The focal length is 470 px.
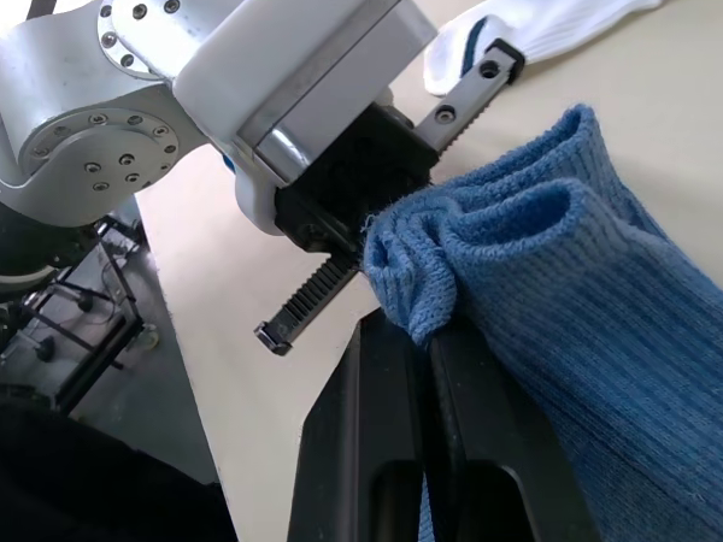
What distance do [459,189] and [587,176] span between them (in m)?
0.022

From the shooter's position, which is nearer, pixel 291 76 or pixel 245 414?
pixel 291 76

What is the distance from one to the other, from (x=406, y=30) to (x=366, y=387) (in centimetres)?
7.0

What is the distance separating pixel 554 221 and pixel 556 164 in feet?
0.038

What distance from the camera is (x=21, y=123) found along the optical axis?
16.4cm

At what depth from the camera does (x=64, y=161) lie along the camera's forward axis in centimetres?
17.3

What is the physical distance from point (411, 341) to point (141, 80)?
14.2 cm

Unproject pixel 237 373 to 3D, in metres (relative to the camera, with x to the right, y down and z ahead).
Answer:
(-0.062, 0.052, 0.237)

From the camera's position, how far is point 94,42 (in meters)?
0.166

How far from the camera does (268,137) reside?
89 millimetres

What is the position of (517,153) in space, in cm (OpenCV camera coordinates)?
(2.9, -2.2, 8.6)

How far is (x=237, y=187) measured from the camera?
0.151m

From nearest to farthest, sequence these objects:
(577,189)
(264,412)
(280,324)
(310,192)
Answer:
(577,189) → (310,192) → (280,324) → (264,412)

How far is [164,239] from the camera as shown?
36.5cm

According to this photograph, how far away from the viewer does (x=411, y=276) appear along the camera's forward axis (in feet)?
0.259

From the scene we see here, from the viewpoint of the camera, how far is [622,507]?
83mm

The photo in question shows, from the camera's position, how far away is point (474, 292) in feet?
0.257

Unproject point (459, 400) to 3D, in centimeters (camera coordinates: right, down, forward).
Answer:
(1.3, 1.8, 6.4)

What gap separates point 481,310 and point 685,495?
0.159 feet

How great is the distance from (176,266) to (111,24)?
0.194 m

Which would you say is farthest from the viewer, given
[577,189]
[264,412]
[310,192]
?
[264,412]

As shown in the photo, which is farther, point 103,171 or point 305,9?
point 103,171

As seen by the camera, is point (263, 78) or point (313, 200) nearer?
point (263, 78)
